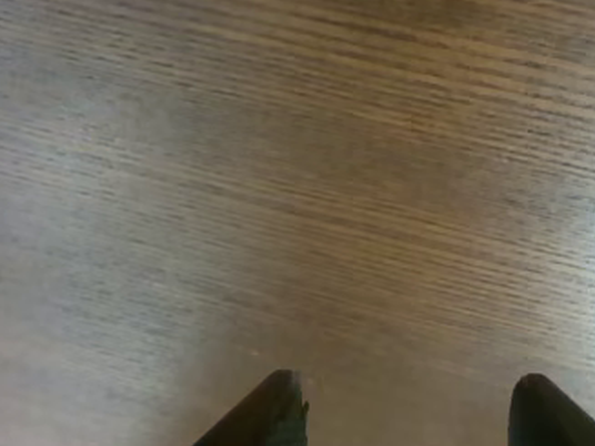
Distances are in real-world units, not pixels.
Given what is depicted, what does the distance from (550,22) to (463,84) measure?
0.022 m

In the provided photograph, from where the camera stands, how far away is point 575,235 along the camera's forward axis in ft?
0.435

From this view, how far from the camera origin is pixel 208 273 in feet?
0.604

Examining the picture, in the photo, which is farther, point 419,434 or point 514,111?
point 419,434

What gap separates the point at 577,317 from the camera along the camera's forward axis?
14.8cm

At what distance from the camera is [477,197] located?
136mm

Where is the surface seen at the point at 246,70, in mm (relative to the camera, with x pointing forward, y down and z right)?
(137, -35, -11)

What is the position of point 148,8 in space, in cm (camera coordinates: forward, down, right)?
(13.6, -4.8, -3.2)

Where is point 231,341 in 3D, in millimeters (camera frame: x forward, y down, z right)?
(201, 38, -20)

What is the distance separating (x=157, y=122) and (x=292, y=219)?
0.136 ft

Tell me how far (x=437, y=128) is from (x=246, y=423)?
0.079m

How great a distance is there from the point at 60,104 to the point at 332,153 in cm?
7.2

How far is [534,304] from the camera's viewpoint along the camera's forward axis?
0.492ft

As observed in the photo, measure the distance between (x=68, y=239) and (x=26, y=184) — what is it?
0.80 inches

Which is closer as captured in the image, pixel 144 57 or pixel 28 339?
pixel 144 57

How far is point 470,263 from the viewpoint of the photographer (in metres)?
0.149

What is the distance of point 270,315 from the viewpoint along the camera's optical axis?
0.187 m

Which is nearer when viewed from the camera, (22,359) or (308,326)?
(308,326)

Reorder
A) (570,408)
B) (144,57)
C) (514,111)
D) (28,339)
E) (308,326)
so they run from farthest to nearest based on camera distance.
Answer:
1. (28,339)
2. (308,326)
3. (144,57)
4. (514,111)
5. (570,408)

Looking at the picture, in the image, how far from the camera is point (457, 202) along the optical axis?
139 millimetres

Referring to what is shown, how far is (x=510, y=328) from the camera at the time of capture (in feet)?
0.518

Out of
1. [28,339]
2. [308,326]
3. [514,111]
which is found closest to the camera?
[514,111]

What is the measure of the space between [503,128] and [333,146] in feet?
0.132
